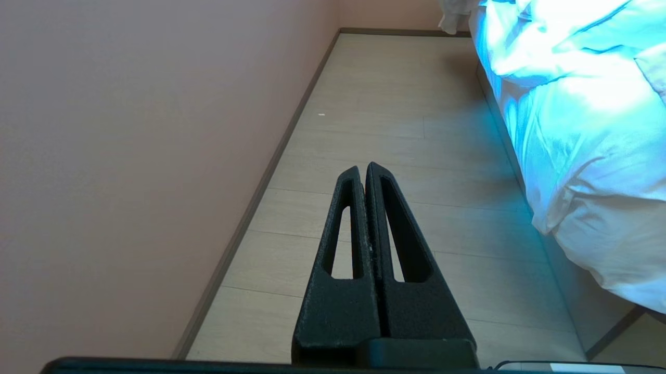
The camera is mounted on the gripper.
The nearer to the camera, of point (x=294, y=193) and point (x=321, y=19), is point (x=294, y=193).
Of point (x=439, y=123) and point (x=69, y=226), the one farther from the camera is point (x=439, y=123).
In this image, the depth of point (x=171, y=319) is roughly 66.8 centimeters.
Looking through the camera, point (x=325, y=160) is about 123.3 centimeters away.
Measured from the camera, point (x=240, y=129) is 87.9 centimeters away.
